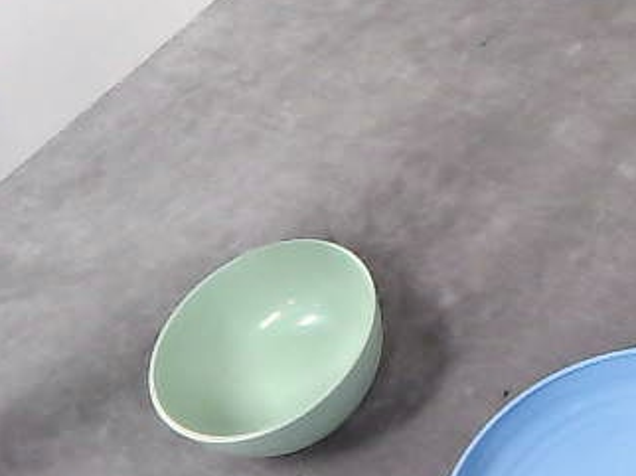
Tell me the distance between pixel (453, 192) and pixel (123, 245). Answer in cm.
26.4 centimetres
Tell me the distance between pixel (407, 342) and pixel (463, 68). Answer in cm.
25.9 centimetres
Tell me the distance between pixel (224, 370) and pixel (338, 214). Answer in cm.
13.8 centimetres
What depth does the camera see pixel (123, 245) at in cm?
69.9 centimetres
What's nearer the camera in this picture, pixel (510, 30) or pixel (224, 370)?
Pixel (224, 370)
